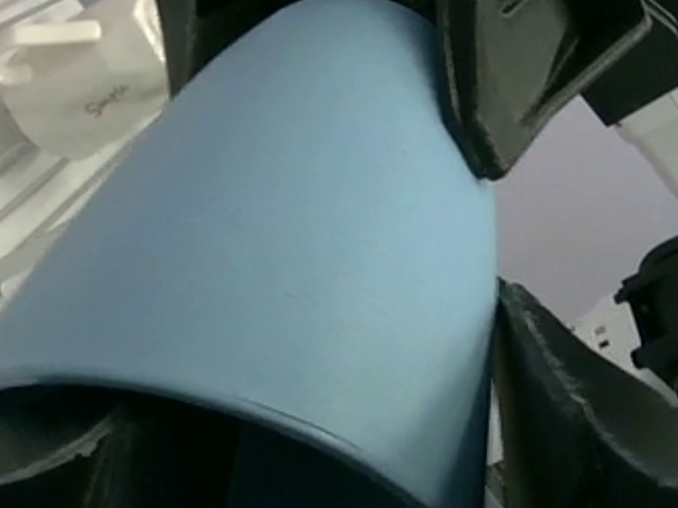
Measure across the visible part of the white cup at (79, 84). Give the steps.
Physical span ≈ 8.4 cm
Edges: (60, 22), (100, 148)
Span in the image = √((100 - 60)² + (148 - 22)²) = 132 px
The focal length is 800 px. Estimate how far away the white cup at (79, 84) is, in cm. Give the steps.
Distance = focal length · physical span / span in the image = 800 · 8.4 / 132 = 50.9 cm
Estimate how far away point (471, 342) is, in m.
0.12
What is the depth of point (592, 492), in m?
0.07
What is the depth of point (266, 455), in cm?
14.9
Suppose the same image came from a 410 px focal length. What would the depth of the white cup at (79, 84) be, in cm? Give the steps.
Distance = focal length · physical span / span in the image = 410 · 8.4 / 132 = 26.1 cm
